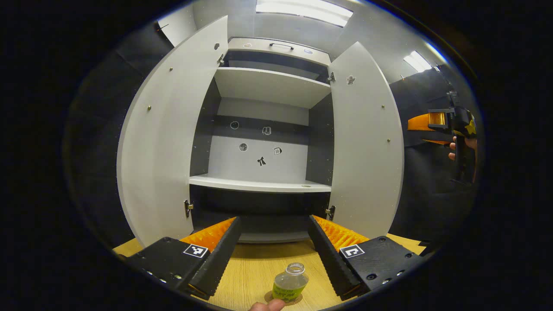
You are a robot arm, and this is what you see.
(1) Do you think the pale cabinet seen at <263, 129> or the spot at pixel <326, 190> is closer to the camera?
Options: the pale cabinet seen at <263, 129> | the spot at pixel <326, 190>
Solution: the spot at pixel <326, 190>
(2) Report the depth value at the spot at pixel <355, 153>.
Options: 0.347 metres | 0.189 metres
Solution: 0.347 metres
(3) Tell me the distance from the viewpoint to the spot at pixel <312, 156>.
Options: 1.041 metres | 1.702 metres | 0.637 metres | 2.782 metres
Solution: 0.637 metres
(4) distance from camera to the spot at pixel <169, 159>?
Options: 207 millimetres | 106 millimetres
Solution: 207 millimetres
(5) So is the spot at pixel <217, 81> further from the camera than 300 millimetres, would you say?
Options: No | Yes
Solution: Yes
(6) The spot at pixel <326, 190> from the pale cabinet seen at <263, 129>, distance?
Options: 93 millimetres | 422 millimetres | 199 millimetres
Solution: 422 millimetres
